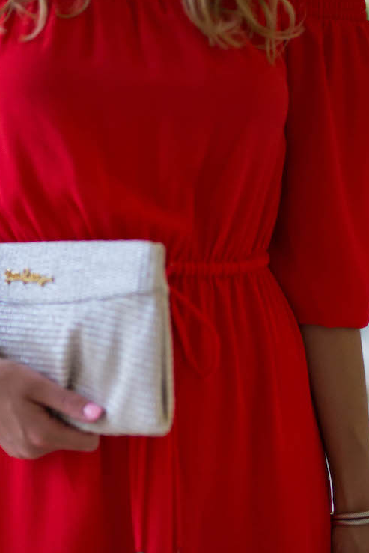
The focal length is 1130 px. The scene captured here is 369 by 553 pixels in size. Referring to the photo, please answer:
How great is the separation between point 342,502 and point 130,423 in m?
0.35

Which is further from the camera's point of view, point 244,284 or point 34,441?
point 244,284

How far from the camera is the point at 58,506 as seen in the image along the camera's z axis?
3.32 ft

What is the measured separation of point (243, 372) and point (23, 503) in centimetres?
24

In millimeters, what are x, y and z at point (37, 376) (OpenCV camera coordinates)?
(-123, 83, 940)

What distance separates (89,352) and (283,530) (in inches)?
11.7

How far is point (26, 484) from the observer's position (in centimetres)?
103

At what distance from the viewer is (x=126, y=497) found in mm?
1048

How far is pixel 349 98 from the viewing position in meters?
1.16

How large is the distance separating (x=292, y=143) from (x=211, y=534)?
39cm

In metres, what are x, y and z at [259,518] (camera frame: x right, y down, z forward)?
(0.07, 0.24, 1.10)

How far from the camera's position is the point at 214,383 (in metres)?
1.07

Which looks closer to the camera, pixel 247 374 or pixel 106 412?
pixel 106 412

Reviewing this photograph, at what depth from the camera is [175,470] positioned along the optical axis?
40.8 inches

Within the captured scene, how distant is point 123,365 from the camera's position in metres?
0.92

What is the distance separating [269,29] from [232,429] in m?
0.37

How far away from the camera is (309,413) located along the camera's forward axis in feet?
3.79

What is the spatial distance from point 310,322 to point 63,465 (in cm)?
32

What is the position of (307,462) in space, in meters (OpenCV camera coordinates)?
(0.12, 0.19, 1.14)

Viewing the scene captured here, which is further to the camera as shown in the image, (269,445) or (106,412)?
(269,445)

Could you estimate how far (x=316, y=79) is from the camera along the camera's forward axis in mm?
1138
